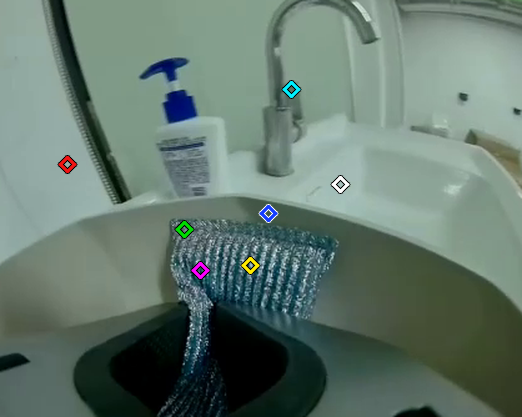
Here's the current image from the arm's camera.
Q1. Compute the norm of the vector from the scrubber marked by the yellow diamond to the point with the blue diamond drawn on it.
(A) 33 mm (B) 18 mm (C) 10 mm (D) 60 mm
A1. (A)

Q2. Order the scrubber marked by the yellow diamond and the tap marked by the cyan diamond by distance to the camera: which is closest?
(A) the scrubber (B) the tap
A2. (A)

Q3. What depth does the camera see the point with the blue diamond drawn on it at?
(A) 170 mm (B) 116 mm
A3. (B)

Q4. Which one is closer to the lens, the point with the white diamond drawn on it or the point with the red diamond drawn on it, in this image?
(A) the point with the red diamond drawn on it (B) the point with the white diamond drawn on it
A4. (A)

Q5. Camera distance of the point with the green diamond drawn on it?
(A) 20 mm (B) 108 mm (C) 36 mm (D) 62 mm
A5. (B)

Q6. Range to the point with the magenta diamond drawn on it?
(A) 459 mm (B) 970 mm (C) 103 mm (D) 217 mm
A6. (C)

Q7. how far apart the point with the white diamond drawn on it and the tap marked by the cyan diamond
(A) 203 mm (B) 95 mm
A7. (A)

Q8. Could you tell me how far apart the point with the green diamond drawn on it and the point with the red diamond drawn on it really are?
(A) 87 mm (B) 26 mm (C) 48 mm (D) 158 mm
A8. (D)

